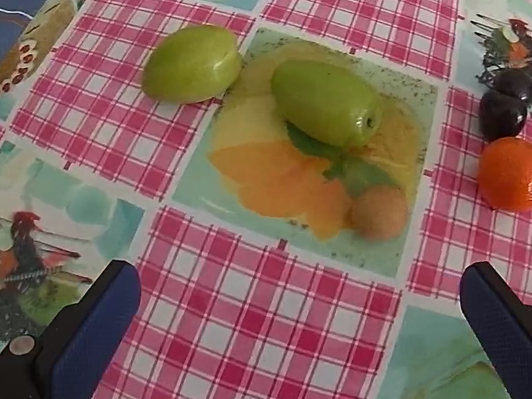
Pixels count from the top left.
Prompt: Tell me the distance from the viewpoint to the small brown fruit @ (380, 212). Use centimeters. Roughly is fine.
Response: 16 cm

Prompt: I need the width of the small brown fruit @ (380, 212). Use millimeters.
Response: 26 mm

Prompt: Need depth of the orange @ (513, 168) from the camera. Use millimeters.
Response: 160 mm

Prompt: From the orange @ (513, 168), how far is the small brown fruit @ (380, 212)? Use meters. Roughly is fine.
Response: 0.07 m

